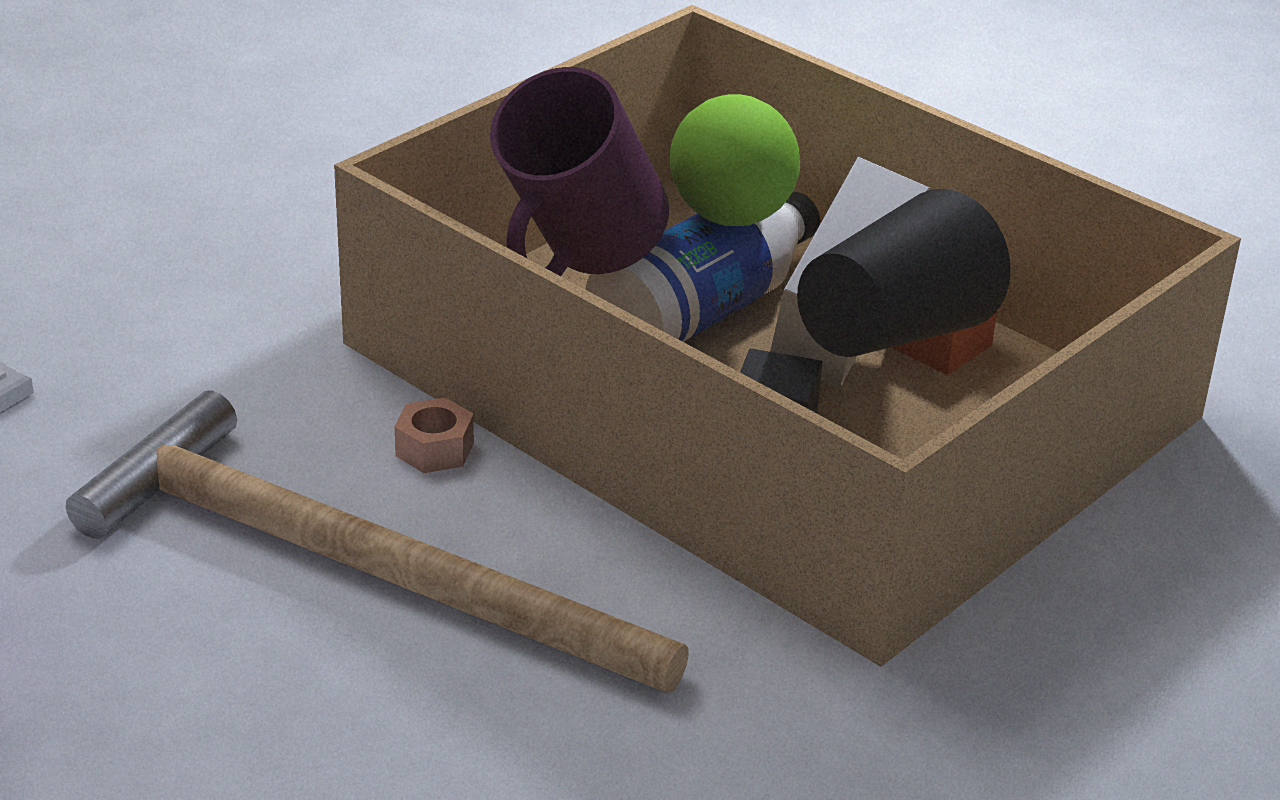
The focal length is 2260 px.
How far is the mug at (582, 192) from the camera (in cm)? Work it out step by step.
True size ≈ 11.9 cm
Opposite edges: (562, 67), (595, 273)
Apparent size = √((595 − 562)² + (273 − 67)²) = 209 px
Depth = focal length × true size ÷ apparent size = 2260 × 11.9 ÷ 209 = 128.7 cm
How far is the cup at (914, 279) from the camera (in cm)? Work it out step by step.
True size ≈ 11.7 cm
Opposite edges: (816, 341), (999, 228)
Apparent size = √((999 − 816)² + (341 − 228)²) = 215 px
Depth = focal length × true size ÷ apparent size = 2260 × 11.7 ÷ 215 = 123.0 cm
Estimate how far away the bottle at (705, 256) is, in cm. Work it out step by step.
True size ≈ 6.1 cm
Opposite edges: (684, 220), (737, 310)
Apparent size = √((737 − 684)² + (310 − 220)²) = 104 px
Depth = focal length × true size ÷ apparent size = 2260 × 6.1 ÷ 104 = 132.6 cm
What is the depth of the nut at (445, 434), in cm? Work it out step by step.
True size ≈ 4.2 cm
Opposite edges: (395, 436), (473, 433)
Apparent size = √((473 − 395)² + (436 − 433)²) = 78 px
Depth = focal length × true size ÷ apparent size = 2260 × 4.2 ÷ 78 = 121.7 cm
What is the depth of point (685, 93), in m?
1.468
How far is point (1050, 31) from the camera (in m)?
1.705
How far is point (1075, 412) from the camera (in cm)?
116.1
